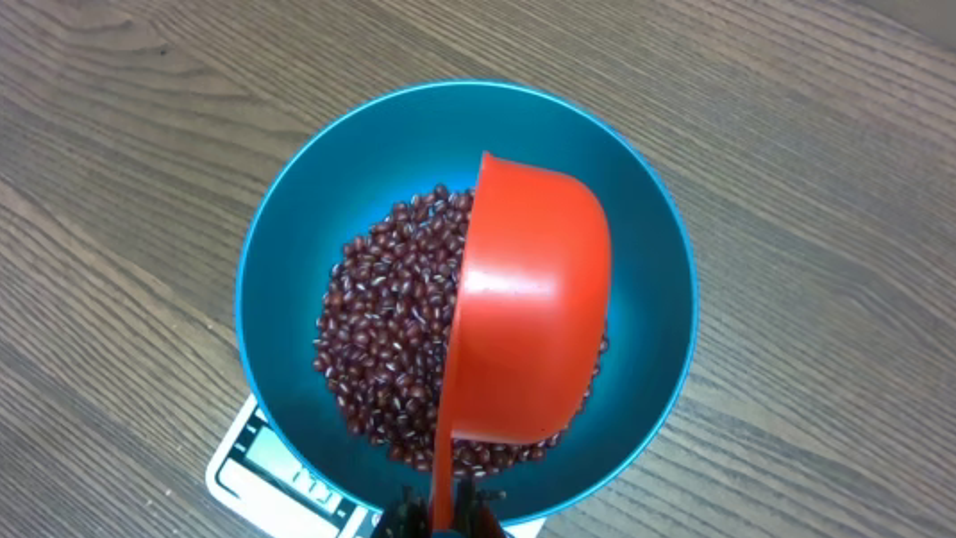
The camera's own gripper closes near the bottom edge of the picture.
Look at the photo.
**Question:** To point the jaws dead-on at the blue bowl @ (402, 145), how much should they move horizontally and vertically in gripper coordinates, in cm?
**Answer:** It's 2.4 cm to the left and 3.6 cm up in the gripper's frame.

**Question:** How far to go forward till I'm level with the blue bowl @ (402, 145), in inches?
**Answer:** About 7.3 in, forward only.

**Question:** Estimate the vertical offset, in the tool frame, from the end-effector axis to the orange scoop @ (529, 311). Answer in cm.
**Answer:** It's 2.9 cm up.

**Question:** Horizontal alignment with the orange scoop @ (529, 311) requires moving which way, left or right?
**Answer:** My answer: right.

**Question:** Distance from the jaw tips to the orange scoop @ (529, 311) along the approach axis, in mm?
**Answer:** The orange scoop @ (529, 311): 25 mm.

